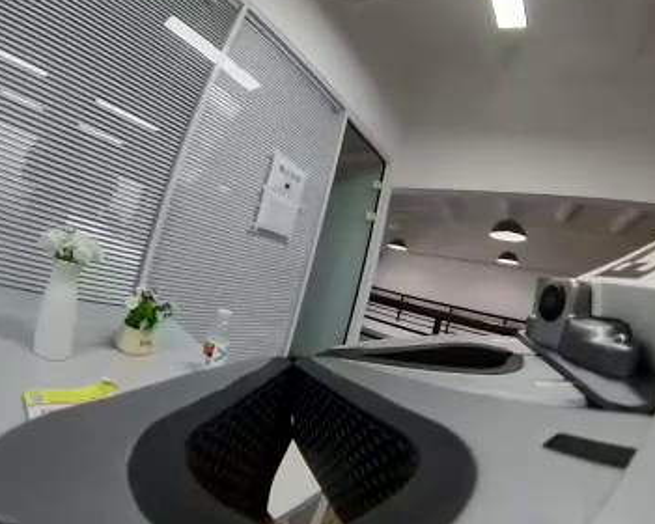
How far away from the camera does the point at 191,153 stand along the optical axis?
45.38 inches

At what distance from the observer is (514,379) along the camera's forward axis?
9.7 centimetres

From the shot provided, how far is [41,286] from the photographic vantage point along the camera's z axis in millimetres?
752

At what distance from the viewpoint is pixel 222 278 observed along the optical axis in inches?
57.40

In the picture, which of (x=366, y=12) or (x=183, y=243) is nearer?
(x=183, y=243)

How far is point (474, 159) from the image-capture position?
95.98 inches

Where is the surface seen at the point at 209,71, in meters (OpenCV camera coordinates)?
(-0.568, -0.932, 1.108)

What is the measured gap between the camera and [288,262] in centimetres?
185.6

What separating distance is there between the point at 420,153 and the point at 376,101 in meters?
0.738

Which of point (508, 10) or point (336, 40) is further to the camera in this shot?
point (336, 40)

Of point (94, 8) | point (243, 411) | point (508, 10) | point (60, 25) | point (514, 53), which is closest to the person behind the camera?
point (243, 411)

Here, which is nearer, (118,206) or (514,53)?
(118,206)

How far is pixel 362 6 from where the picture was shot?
1842 mm

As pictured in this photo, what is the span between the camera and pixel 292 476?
470 mm

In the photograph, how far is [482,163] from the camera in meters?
2.391

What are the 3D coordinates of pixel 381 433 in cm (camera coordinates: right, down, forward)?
(1.5, 4.6, 7.1)

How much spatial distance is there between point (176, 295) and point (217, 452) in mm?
1370

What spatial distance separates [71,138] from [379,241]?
8.467ft

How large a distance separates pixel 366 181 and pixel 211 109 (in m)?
1.987

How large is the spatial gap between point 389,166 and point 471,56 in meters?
1.469

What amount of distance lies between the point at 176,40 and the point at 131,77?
306mm

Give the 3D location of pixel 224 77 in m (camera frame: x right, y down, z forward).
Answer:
(-0.517, -0.948, 1.189)

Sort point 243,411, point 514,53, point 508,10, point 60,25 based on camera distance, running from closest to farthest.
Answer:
point 243,411
point 60,25
point 508,10
point 514,53
